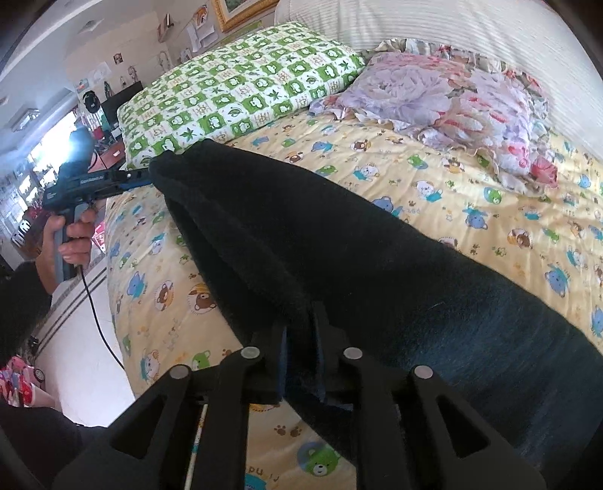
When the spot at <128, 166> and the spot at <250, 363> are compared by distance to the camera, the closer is the spot at <250, 363>.
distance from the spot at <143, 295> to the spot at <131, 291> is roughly 2.7 centimetres
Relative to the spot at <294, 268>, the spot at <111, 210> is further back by 21.0 centimetres.
